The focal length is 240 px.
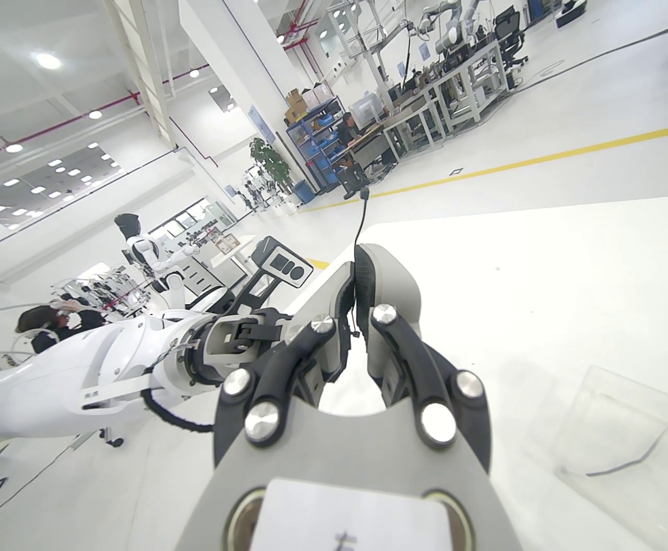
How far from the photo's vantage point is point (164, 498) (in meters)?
1.32

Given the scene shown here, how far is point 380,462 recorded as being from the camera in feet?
0.17

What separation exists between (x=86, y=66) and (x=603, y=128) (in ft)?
25.30

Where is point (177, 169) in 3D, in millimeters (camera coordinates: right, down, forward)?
(-4279, -2126, 5622)

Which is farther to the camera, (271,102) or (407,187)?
(271,102)

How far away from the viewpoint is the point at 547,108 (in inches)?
97.73

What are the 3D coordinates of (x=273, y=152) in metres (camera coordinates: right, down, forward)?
(-1.653, -2.174, 4.767)

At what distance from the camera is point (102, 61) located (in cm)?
440.5

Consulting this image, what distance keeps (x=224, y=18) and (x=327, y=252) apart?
4217 millimetres

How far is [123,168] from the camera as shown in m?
5.40

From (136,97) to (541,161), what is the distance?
8.09 meters

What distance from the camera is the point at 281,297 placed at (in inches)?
98.84

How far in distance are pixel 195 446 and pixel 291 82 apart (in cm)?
520.4

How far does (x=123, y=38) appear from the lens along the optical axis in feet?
13.52

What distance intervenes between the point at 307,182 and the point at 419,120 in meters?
2.44

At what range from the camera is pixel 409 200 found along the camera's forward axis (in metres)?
2.65

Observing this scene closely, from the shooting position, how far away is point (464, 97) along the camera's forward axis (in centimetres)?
334.9

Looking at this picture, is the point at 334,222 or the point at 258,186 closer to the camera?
the point at 334,222

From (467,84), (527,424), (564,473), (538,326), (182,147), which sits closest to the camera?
(564,473)

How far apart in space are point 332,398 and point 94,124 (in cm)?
809.3

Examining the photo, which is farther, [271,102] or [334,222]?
[271,102]

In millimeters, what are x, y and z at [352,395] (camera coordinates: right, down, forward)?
(-2, 219, 369)

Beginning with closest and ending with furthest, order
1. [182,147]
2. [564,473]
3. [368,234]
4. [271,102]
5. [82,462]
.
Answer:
1. [564,473]
2. [368,234]
3. [82,462]
4. [271,102]
5. [182,147]
